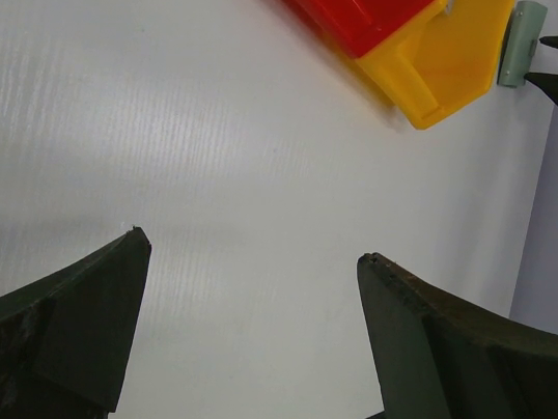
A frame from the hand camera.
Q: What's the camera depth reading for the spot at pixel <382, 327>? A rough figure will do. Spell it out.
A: one hundred twenty millimetres
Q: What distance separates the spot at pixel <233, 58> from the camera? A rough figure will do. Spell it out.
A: two hundred sixty-one millimetres
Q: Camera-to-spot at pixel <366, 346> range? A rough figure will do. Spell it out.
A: four hundred thirty millimetres
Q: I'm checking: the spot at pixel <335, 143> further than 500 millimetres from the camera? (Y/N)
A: N
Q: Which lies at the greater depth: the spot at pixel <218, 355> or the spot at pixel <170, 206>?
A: the spot at pixel <218, 355>
